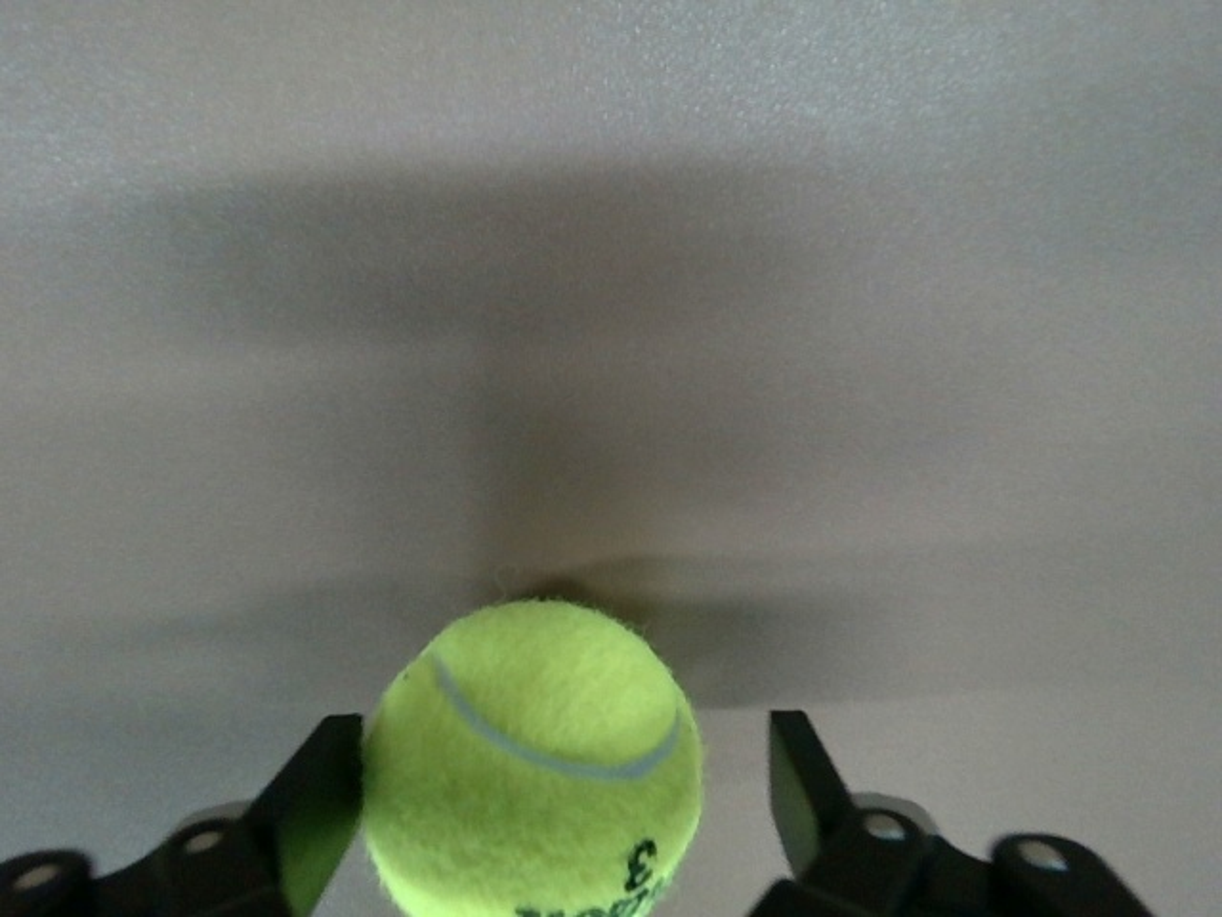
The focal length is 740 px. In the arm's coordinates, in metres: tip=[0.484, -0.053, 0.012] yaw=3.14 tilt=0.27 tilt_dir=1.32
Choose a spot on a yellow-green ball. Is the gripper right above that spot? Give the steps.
Yellow-green ball: pixel (533, 774)
Spot straight below the gripper: (567, 730)
Gap right in the picture: about -0.001 m
Gap up in the picture: about 0.019 m (measured in the arm's xy plane; from this camera angle, the point appears below the landing spot)
Picture right, in the arm's axes = (cos(yaw), sin(yaw)) = (cos(3.14), sin(3.14)) = (-1.000, 0.002)
Picture up, in the arm's axes = (-sin(yaw), cos(yaw)) = (-0.002, -1.000)
Move = gap right * picture right + gap up * picture up = -0.001 * (-1.000, 0.002) + 0.019 * (-0.002, -1.000) = (0.001, -0.019) m
Goal = tip + move = (0.484, -0.053) + (0.001, -0.019) = (0.485, -0.072) m
Distance to move = sqrt(0.001^2 + (-0.019)^2) = 0.019 m
Lined up (within 0.02 m)? 0.019 < 0.02, so yes
